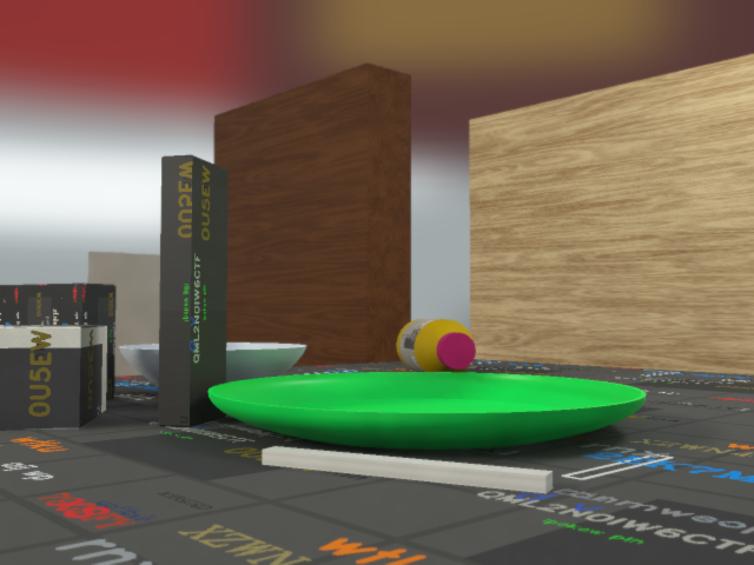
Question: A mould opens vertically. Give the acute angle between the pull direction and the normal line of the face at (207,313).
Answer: Approximately 90°

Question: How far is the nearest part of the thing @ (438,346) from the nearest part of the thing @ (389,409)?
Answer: Approximately 14.9 cm

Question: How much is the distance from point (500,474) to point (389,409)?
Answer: Approximately 17.7 cm

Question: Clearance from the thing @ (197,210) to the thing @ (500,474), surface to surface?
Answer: Approximately 10.2 cm

